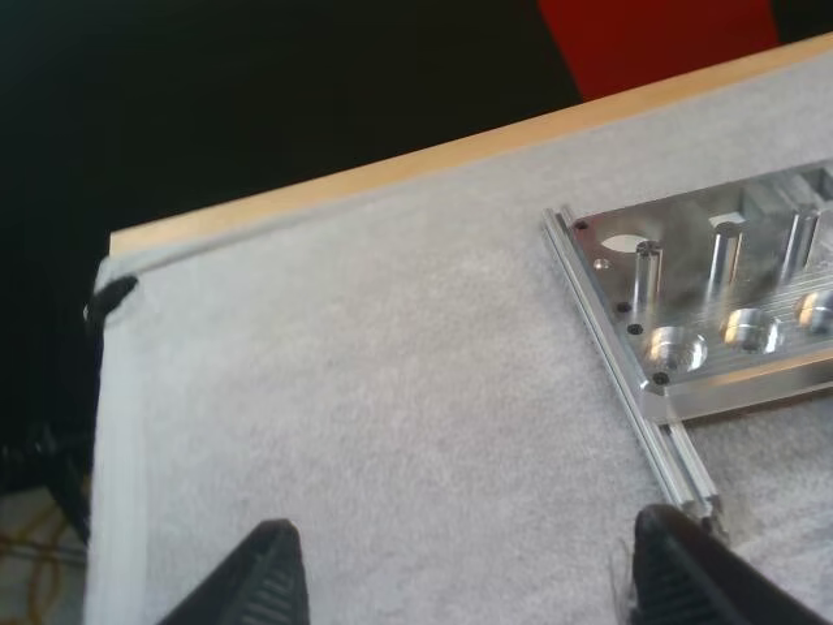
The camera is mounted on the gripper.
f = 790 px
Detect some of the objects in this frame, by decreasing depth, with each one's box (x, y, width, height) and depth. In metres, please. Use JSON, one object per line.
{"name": "silver metal block", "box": [544, 161, 289, 365], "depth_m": 0.554}
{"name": "metal peg", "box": [781, 206, 38, 73], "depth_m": 0.537}
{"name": "metal peg", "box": [633, 240, 29, 69], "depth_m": 0.533}
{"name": "metal peg", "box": [709, 221, 33, 69], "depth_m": 0.533}

